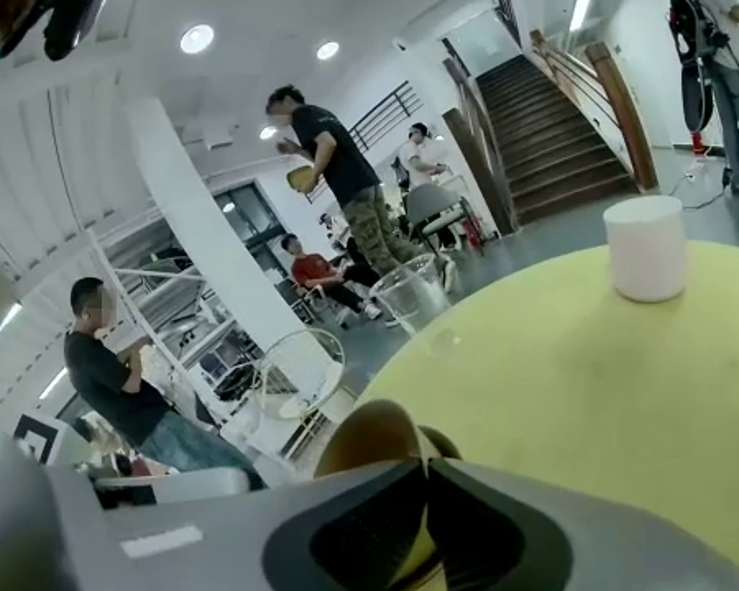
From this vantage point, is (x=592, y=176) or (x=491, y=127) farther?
(x=491, y=127)

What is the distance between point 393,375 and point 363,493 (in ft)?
0.968

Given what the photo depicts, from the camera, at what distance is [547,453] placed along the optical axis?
0.124 meters

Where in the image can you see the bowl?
[368, 432]

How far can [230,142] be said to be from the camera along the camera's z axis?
5940mm

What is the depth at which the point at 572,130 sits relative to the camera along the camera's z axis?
206.3 centimetres

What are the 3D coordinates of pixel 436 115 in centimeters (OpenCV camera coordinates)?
(54.6, -174.0, 211.0)

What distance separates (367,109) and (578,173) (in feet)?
19.433

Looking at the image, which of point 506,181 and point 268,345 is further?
point 506,181

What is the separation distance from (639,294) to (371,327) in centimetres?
211.3

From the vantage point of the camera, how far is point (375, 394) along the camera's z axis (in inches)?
13.44

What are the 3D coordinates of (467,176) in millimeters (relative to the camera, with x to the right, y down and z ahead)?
(882, -1173, 2190)

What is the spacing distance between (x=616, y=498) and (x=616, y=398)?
7.9 centimetres

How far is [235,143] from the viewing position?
6.227m

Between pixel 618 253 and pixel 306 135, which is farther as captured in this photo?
pixel 306 135

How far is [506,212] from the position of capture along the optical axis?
2.125 m

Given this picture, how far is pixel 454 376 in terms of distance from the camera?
271 millimetres

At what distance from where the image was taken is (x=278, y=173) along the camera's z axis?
25.022 feet
